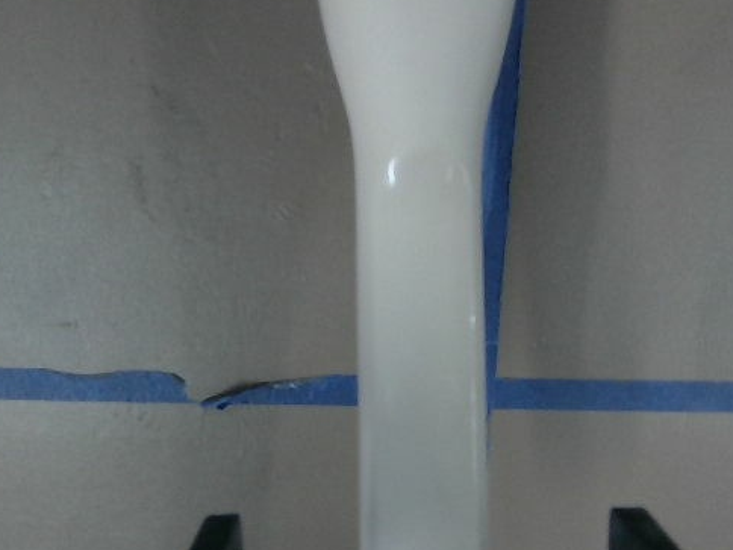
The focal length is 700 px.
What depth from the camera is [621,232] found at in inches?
7.40

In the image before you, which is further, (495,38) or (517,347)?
(517,347)

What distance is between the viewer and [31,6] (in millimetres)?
171

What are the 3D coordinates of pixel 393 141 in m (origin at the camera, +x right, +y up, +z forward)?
(0.005, 0.024, 0.127)

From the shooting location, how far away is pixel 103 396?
201 mm

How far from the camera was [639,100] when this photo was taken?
0.584 ft

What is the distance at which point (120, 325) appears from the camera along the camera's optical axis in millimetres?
195

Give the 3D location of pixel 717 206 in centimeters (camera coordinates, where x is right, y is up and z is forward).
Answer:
(9.3, 1.8, 18.6)

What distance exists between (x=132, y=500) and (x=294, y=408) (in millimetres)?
59

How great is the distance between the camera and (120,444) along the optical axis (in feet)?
0.68

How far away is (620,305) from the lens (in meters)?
0.19

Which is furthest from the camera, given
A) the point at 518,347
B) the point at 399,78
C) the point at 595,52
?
the point at 518,347

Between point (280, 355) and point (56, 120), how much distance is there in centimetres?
8.5

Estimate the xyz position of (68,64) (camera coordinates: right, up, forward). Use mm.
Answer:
(-74, 52, 175)

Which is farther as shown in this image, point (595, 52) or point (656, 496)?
point (656, 496)

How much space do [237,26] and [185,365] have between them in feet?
0.30

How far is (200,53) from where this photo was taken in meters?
0.17

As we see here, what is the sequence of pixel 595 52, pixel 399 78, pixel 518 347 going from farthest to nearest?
pixel 518 347, pixel 595 52, pixel 399 78

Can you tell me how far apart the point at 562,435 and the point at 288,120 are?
0.12 metres

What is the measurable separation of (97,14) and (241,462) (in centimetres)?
12.8

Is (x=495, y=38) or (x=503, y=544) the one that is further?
(x=503, y=544)

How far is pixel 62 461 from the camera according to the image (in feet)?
0.68

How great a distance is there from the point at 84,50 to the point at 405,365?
0.377ft
